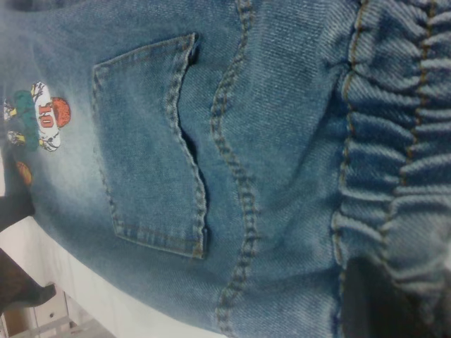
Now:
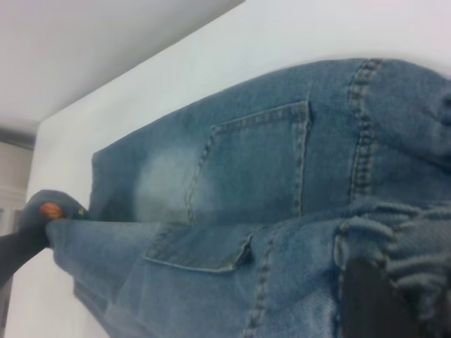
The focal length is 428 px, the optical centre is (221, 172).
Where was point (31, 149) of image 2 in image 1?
out of view
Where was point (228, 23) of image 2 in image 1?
out of view
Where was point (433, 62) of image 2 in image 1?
out of view
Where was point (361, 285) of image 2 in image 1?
on the gripper
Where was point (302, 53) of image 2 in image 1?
out of view
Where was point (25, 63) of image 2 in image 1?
out of view
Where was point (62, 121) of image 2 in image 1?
out of view
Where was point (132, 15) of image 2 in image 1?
out of view
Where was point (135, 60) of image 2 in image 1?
out of view
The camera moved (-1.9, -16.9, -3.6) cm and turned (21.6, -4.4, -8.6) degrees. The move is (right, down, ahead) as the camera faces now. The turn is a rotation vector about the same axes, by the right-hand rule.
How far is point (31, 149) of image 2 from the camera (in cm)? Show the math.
Match in image 1: out of view, so can't triangulate
Estimated depth ≈ 97.8 cm
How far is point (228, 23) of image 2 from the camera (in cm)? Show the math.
Match in image 1: out of view, so can't triangulate
Estimated depth ≈ 38.6 cm
